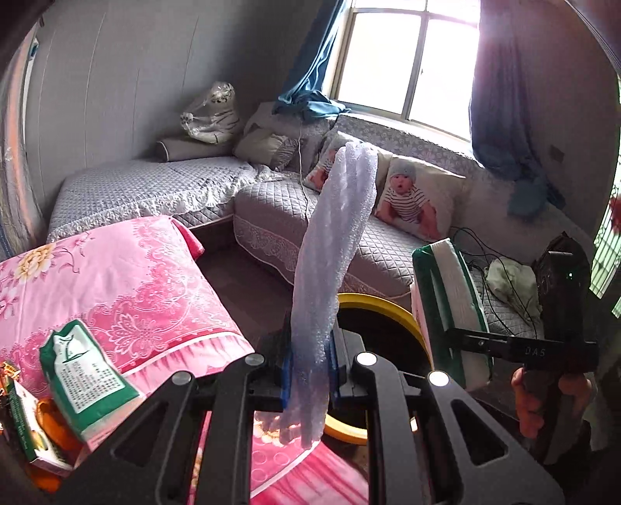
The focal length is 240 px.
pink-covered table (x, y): [117, 280]
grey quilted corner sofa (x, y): [163, 187]
